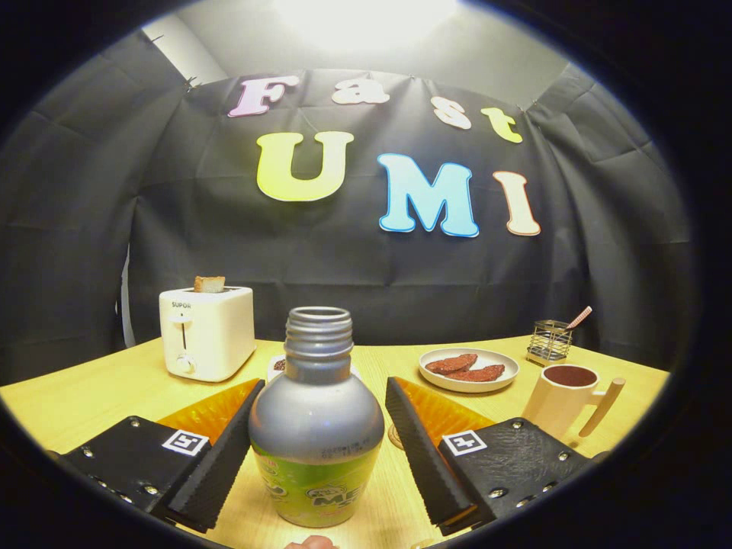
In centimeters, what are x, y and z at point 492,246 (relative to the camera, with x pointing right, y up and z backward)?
(42.0, 10.7, -74.6)

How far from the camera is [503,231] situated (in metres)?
0.758

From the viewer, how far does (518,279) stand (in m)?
0.756

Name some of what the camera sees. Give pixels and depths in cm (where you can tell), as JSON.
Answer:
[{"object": "small wire holder", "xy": [550, 343]}, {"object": "white toaster", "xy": [207, 332], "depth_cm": 31.0}, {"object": "white plate", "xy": [469, 381], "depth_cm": 33.0}, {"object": "table", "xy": [86, 396]}, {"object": "cup", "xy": [563, 400]}, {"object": "bottle", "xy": [316, 427], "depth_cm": 8.2}]

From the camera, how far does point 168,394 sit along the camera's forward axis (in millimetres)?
239

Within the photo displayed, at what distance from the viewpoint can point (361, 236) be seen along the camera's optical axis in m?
0.690

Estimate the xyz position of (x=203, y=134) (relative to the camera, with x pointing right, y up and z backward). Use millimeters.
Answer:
(-570, 615, -640)

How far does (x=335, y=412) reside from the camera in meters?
0.090

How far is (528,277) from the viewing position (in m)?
0.763

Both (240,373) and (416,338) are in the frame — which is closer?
(240,373)

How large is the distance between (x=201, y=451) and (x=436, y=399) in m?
0.118

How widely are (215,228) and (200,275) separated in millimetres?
171

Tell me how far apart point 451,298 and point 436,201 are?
33.8 cm

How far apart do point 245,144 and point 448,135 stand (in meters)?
0.724

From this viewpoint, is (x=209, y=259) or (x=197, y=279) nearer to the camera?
(x=197, y=279)

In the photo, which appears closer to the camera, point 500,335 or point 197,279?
point 197,279

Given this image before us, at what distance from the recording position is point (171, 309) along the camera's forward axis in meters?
0.293

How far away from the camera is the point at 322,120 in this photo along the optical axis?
0.709m
